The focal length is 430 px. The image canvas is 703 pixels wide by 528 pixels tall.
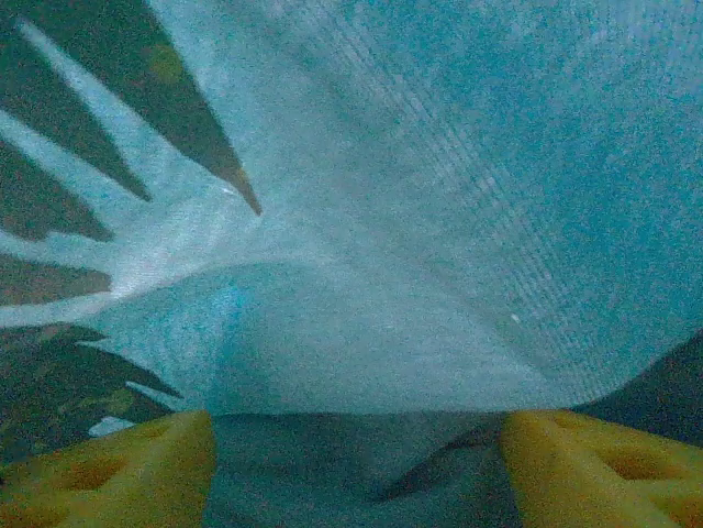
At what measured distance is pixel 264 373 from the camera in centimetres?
10.1

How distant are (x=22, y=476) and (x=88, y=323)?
0.042 m

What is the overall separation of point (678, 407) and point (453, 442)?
43 millimetres

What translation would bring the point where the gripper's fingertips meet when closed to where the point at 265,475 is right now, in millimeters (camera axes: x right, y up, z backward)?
(-21, -13, -5)

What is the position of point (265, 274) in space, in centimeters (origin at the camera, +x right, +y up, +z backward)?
(-2.0, -0.2, -9.9)

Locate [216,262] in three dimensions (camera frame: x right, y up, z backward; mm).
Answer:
(-31, 1, -99)

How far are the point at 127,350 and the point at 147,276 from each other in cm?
1.9

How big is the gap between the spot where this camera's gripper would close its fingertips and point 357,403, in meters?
0.005

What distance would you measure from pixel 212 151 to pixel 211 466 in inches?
2.77

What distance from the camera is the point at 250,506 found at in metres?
0.096

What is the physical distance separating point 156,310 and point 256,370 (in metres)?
0.028

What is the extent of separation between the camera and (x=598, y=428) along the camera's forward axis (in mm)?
77

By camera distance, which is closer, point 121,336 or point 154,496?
point 154,496

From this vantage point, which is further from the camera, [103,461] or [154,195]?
[154,195]

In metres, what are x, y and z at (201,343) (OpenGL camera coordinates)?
(-0.037, -0.019, -0.103)

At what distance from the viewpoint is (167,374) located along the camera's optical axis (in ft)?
0.338

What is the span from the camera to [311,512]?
0.309 feet

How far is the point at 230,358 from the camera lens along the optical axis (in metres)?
0.103

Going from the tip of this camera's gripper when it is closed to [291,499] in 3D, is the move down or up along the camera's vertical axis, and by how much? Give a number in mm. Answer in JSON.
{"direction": "down", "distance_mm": 18}

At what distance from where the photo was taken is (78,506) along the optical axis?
0.059 meters

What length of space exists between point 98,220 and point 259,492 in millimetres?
74

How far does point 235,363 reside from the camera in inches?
4.06

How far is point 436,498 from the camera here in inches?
3.58

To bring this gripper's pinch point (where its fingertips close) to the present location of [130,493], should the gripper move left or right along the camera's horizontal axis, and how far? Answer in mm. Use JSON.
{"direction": "left", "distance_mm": 34}

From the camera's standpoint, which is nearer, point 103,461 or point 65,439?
point 103,461
